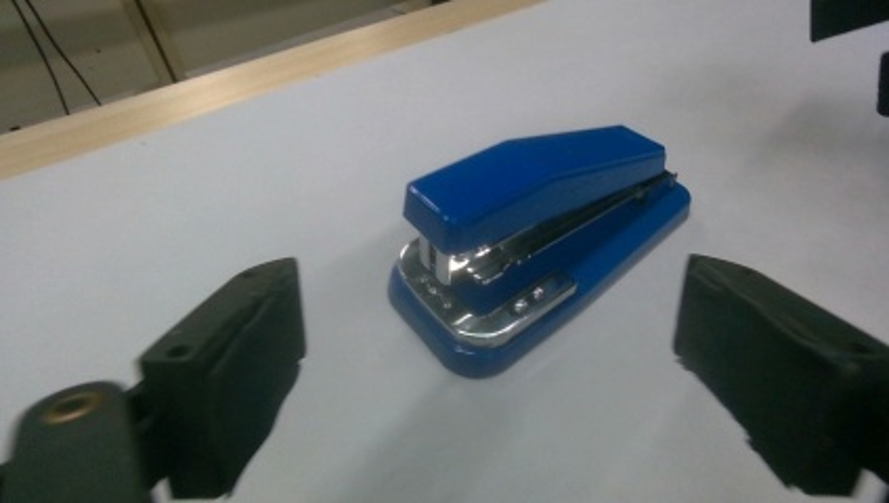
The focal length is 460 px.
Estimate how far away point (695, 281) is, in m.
0.085
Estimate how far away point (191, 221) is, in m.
0.204
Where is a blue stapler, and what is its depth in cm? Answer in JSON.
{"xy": [544, 212], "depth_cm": 14.5}
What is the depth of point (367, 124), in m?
0.257
